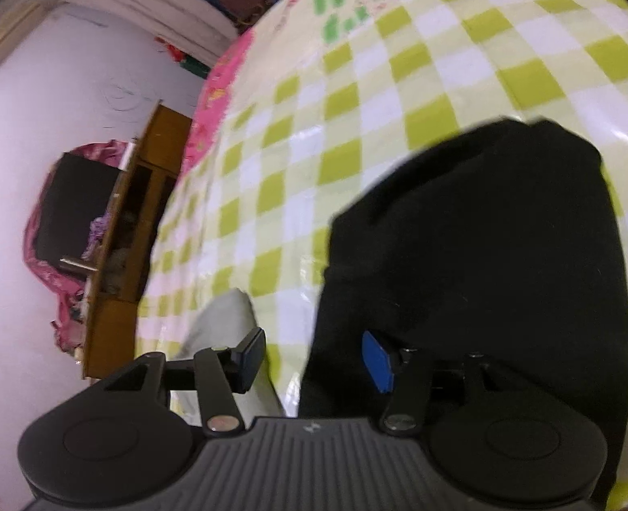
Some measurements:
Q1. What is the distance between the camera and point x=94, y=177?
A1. About 1.237 m.

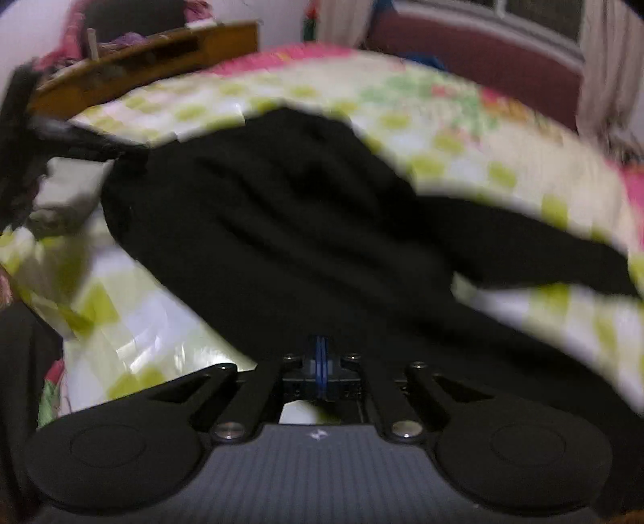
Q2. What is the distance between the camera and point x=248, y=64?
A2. About 0.851 m.

